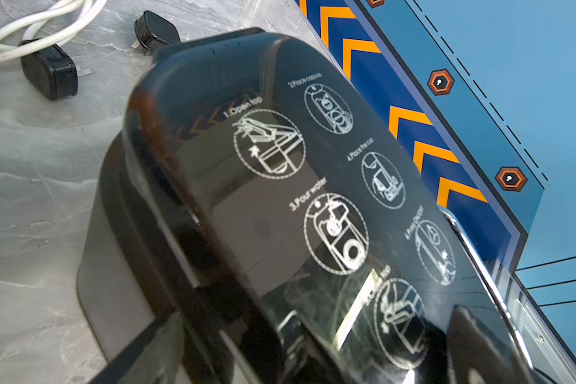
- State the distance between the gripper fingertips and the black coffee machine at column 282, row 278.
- approximately 2.4 centimeters
